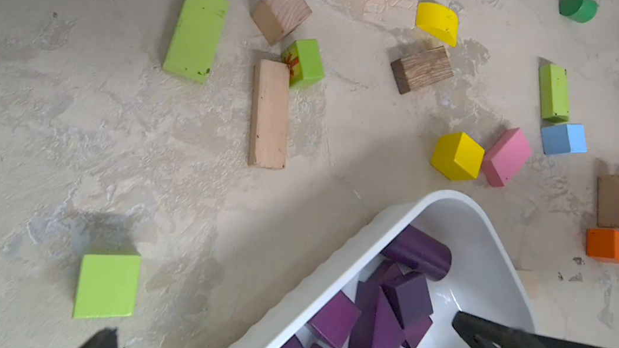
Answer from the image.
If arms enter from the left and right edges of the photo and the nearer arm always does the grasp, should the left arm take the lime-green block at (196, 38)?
yes
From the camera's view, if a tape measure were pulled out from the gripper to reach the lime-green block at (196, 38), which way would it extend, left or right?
left
